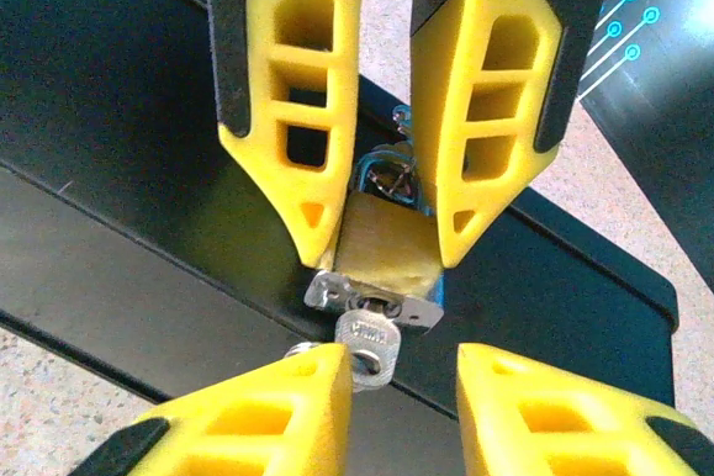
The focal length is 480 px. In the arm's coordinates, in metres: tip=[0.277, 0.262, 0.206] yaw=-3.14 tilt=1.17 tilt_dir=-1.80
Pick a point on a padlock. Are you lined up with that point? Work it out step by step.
Padlock: at (385, 246)
Going straight down, the gripper lands at: (385, 378)
Gap right in the image ≈ -0.003 m
Gap up in the image ≈ 0.027 m
Image right, in the arm's axes = (cos(yaw), sin(yaw)) = (cos(-3.14), sin(-3.14)) = (-1.000, -0.002)
Image up, in the arm's axes = (-sin(yaw), cos(yaw)) = (0.002, -1.000)
Move = gap right · image right + gap up · image up = -0.003 · (-1.000, -0.002) + 0.027 · (0.002, -1.000) = (0.003, -0.027) m
Goal = tip + move = (0.277, 0.262) + (0.003, -0.027) = (0.280, 0.235) m
Distance to move = √(0.003² + (-0.027)²) = 0.027 m
Lined up (within 0.02 m)? 0.027 ≥ 0.02, so no
